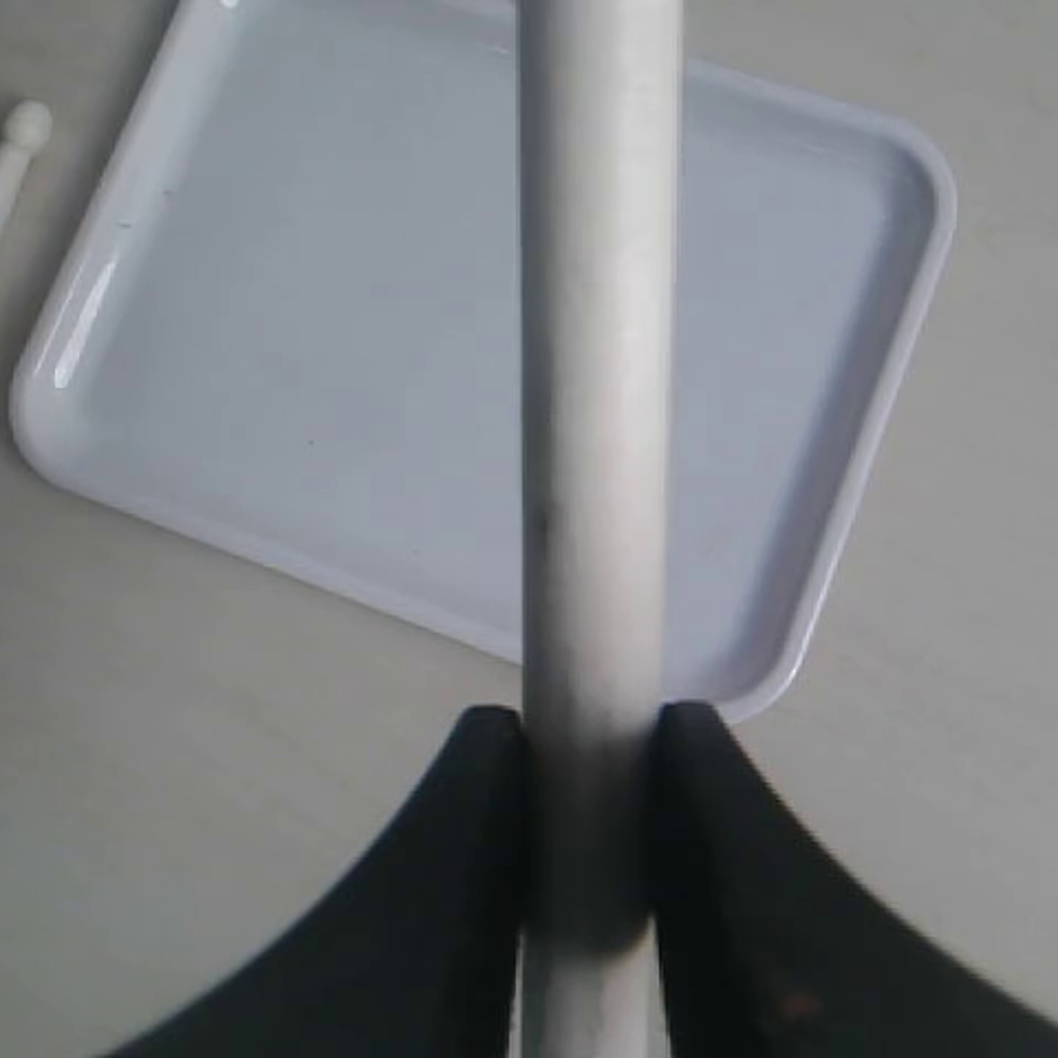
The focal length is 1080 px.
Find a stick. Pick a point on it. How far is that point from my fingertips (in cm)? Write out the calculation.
Where the fingertips would meet: pixel (592, 793), depth ≈ 12.0 cm
Stick: pixel (598, 60), depth ≈ 8.8 cm
Ahead = object depth − fingertip depth = 8.8 − 12.0 = -3.2 cm
Right of the fingertips ≈ 0.0 cm
Down from the fingertips ≈ -6.8 cm
Straight-line distance = √(ahead² + right² + down²) = √((-3.2)² + 0.0² + (-6.8)²) = 7.5 cm
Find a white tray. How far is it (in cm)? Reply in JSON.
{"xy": [270, 364], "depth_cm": 35.0}
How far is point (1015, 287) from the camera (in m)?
0.330
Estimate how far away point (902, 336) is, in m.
0.327
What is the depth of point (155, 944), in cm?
32.8
